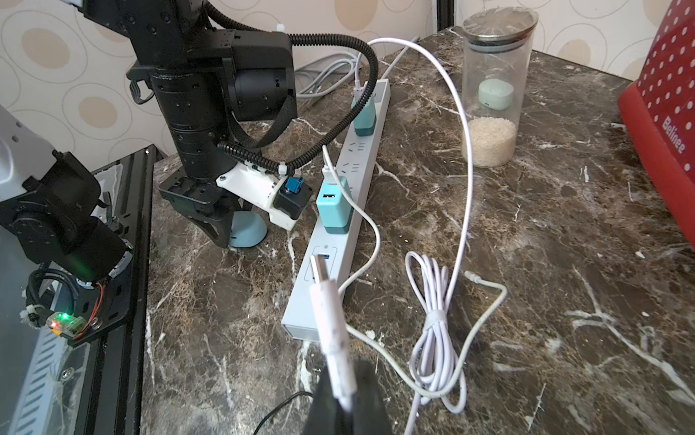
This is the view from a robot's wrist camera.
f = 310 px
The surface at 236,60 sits 26.0 cm from the camera.
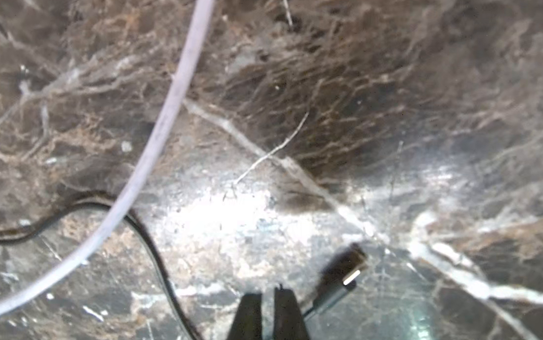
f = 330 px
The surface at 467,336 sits 13.4 cm from the camera.
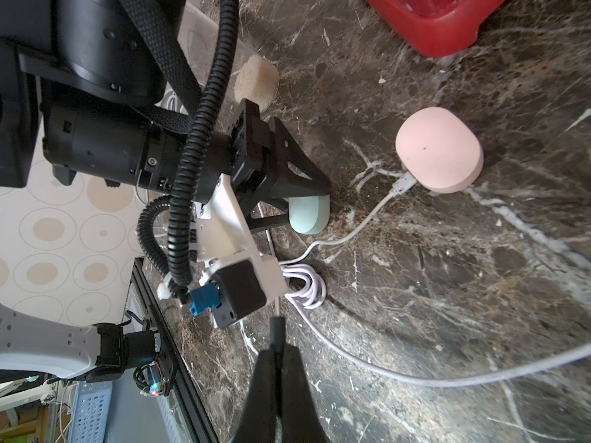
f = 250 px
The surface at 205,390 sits 38.6 cm from the camera.
